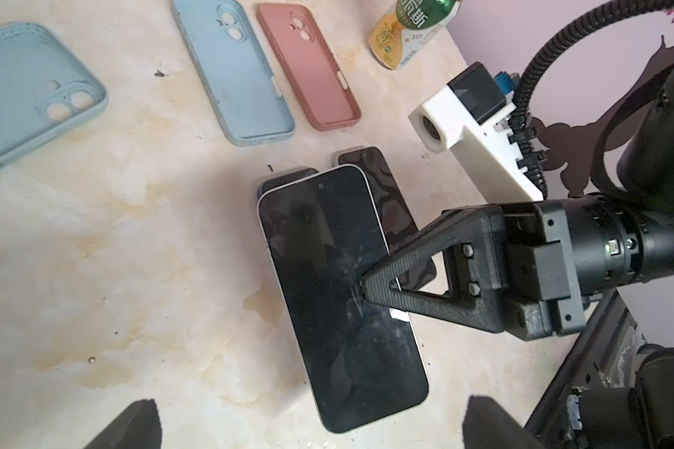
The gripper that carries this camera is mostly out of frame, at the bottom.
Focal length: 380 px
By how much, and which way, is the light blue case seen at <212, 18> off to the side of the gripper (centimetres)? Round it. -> Left by 9 cm
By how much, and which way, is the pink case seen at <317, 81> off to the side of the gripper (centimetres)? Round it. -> Right by 1 cm
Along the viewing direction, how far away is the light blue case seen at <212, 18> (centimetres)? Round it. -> 37 cm
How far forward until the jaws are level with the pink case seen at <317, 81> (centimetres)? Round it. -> 37 cm
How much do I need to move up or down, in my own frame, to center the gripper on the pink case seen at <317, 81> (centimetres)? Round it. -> Up by 2 cm
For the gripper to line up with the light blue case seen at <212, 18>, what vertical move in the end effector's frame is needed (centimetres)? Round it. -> Up by 8 cm
